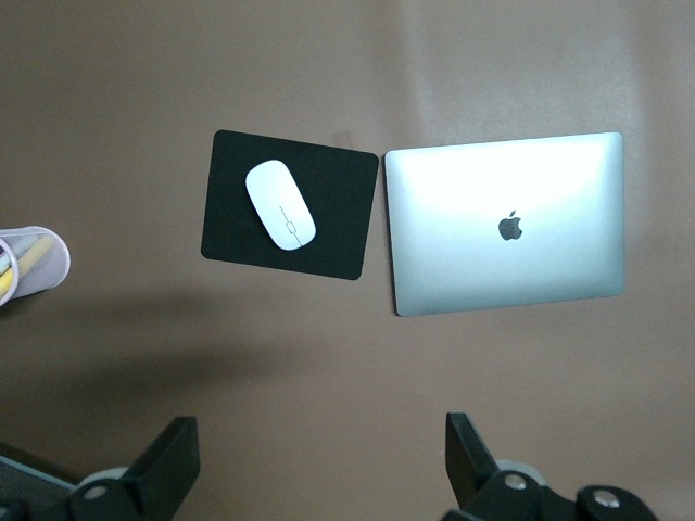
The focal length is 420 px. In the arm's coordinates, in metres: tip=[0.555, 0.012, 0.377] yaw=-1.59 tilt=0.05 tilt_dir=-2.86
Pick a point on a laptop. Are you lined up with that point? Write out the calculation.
Laptop: at (505, 223)
Spot straight below the gripper: (338, 273)
Gap right in the picture ≈ 0.213 m
Gap up in the picture ≈ 0.061 m
Picture right, in the arm's axes = (cos(yaw), sin(yaw)) = (cos(-1.59), sin(-1.59)) = (-0.019, -1.000)
Picture up, in the arm's axes = (-sin(yaw), cos(yaw)) = (1.000, -0.019)
Move = gap right · picture right + gap up · picture up = 0.213 · (-0.019, -1.000) + 0.061 · (1.000, -0.019) = (0.057, -0.214) m
Goal = tip + move = (0.555, 0.012) + (0.057, -0.214) = (0.612, -0.202) m
Length of the move = √(0.057² + (-0.214)²) = 0.221 m
Lined up (within 0.02 m)? 0.221 ≥ 0.02, so no
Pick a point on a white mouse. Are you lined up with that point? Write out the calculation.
White mouse: at (272, 187)
Spot straight below the gripper: (338, 273)
Gap right in the picture ≈ -0.077 m
Gap up in the picture ≈ 0.109 m
Picture right, in the arm's axes = (cos(yaw), sin(yaw)) = (cos(-1.59), sin(-1.59)) = (-0.019, -1.000)
Picture up, in the arm's axes = (-sin(yaw), cos(yaw)) = (1.000, -0.019)
Move = gap right · picture right + gap up · picture up = -0.077 · (-0.019, -1.000) + 0.109 · (1.000, -0.019) = (0.110, 0.075) m
Goal = tip + move = (0.555, 0.012) + (0.110, 0.075) = (0.665, 0.087) m
Length of the move = √(0.110² + 0.075²) = 0.133 m
Lined up (within 0.02 m)? 0.133 ≥ 0.02, so no
